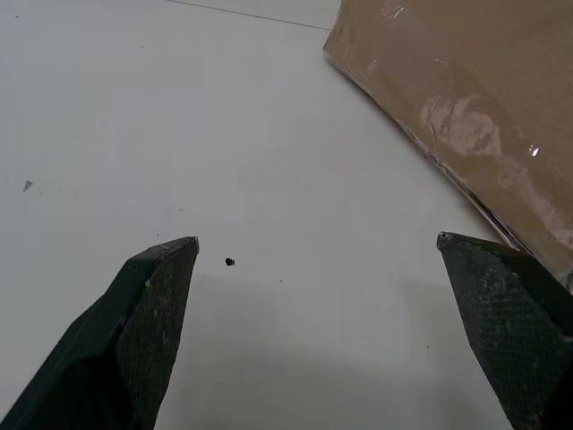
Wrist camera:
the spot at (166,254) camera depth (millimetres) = 80
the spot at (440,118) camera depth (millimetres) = 157
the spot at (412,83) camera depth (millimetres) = 168
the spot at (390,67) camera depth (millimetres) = 179
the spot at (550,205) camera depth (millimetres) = 122
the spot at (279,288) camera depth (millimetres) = 125
